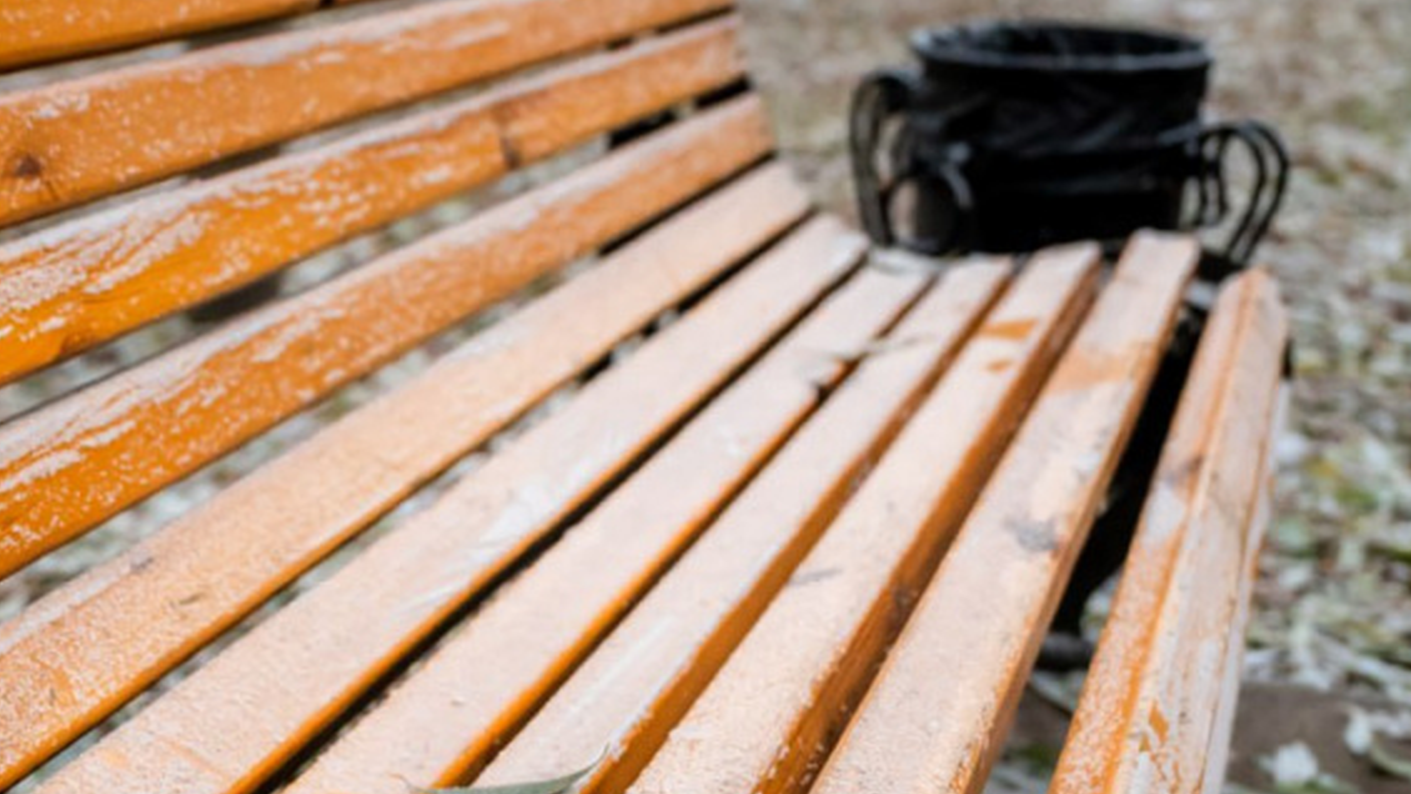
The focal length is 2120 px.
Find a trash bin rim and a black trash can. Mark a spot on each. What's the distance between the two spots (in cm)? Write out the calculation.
Trash bin rim: pixel (1062, 63), depth ≈ 214.4 cm
Black trash can: pixel (1057, 141), depth ≈ 218.6 cm
Offset across the image ≈ 6.8 cm
Depth offset = 218.6 - 214.4 = 4.2 cm
Distance = sqrt(offset across the image^2 + depth offset^2) = sqrt(6.8^2 + 4.2^2) = 8.0 cm
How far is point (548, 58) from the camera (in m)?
1.785
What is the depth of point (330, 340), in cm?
148.6
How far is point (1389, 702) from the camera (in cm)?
215.4
